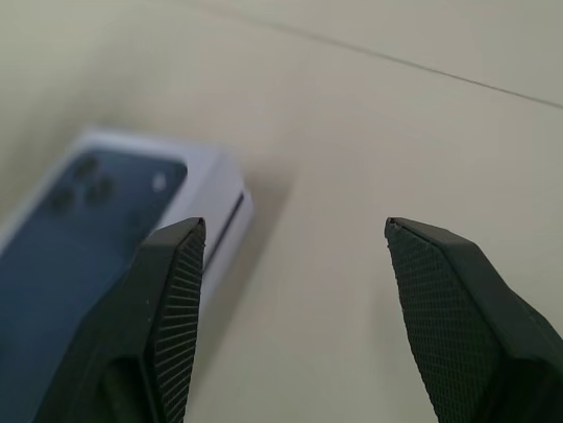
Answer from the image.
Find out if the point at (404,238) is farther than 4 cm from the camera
yes
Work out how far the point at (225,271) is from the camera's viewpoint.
Looks like 18.6 cm.
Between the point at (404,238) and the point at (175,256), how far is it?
~5.1 cm
